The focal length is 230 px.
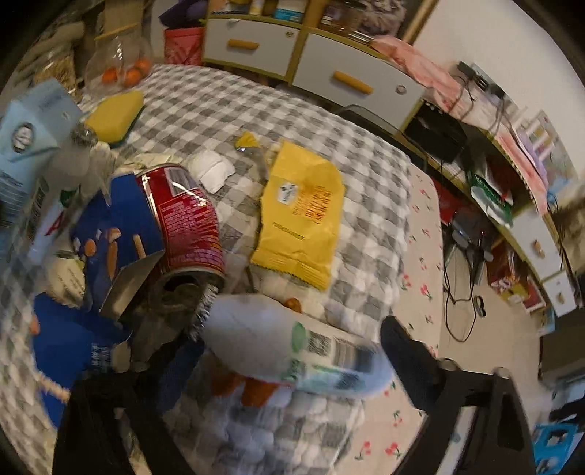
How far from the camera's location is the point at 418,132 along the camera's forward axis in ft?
1.70

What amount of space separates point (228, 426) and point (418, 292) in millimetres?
188

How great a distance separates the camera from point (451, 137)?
18.88 inches

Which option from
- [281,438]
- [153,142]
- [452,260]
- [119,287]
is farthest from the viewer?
[452,260]

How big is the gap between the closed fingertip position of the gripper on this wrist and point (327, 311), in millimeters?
30

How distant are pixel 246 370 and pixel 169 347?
0.03 meters

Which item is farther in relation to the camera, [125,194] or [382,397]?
[382,397]

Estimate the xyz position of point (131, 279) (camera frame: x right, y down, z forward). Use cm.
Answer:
(-7.4, 1.0, 8.4)

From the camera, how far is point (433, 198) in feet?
0.86

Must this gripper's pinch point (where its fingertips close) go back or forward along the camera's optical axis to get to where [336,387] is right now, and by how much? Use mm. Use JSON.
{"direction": "back", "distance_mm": 38}

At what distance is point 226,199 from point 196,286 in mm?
83

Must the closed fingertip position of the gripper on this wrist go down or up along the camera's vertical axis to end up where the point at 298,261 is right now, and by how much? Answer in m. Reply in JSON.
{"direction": "up", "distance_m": 0.034}

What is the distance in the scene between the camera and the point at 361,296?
161 mm

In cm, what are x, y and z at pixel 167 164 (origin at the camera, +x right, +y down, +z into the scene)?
(-7.8, -5.8, 11.6)

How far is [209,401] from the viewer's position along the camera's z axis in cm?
10.5

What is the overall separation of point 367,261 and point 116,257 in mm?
170

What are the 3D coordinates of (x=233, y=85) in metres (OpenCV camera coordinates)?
(-0.089, -0.255, 0.253)

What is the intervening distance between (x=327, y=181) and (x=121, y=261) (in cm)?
15.9

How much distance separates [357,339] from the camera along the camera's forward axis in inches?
4.19

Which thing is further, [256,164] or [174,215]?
[256,164]

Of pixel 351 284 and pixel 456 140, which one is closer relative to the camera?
pixel 351 284

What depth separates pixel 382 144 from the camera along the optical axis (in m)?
0.27

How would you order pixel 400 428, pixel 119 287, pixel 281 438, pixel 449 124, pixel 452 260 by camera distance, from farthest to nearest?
1. pixel 452 260
2. pixel 449 124
3. pixel 400 428
4. pixel 281 438
5. pixel 119 287

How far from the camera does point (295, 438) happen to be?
0.349ft

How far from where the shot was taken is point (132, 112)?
159mm

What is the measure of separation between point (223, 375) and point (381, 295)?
12.8 cm

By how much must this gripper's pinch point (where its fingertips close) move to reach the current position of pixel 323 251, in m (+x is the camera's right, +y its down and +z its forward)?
(0.020, -0.040, 0.026)
